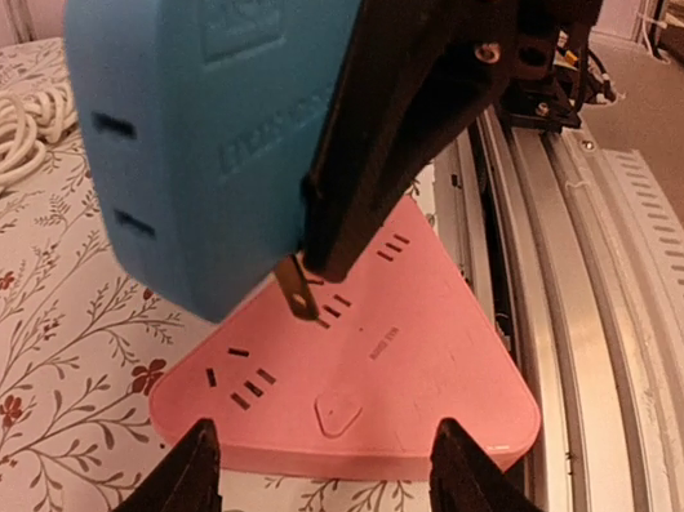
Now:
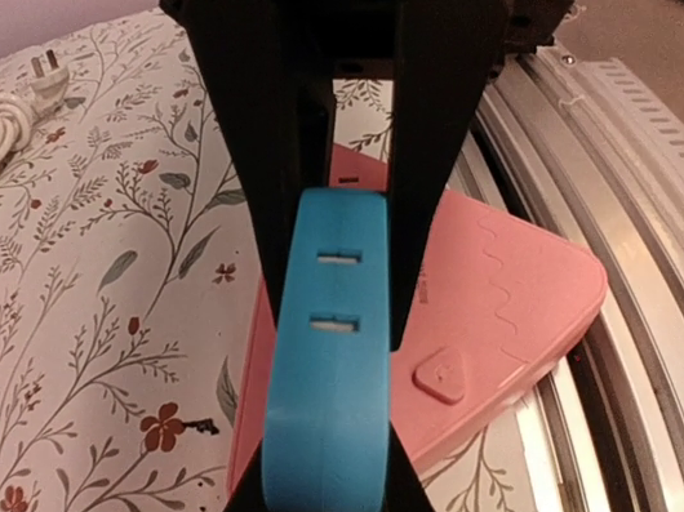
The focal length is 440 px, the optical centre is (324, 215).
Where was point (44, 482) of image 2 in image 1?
[41, 398]
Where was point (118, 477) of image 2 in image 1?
[102, 407]
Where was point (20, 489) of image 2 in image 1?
[19, 399]
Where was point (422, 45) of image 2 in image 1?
moved
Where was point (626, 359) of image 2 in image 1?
[549, 420]
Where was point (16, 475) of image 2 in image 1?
[19, 387]
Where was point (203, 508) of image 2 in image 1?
[162, 445]
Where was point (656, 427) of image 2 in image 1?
[558, 485]
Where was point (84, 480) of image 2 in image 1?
[75, 403]
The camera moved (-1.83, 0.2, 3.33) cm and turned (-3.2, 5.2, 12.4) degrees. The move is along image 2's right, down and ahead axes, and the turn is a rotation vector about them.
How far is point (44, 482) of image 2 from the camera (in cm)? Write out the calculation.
Same point in image 1: (41, 398)
Lens distortion: too large to triangulate
Depth ~ 12.0 cm
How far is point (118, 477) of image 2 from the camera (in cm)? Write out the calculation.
Same point in image 1: (102, 407)
Lens distortion: too large to triangulate
Depth ~ 12.3 cm
